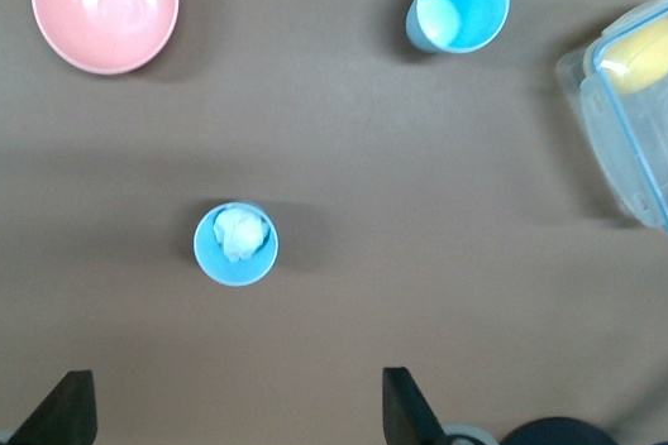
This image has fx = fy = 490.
- Q: in the end effector's frame, how should the end effector translate to align with the sky-blue cup at pixel [459, 10]?
A: right 196mm, down 203mm
B: left 196mm, up 203mm
C: left 196mm, down 203mm
D: right 196mm, up 203mm
- D
- How far is the sky-blue cup at pixel [459, 10] in front of your fingers, counting only the gripper's forward direction?
A: 159mm
B: 333mm
- B
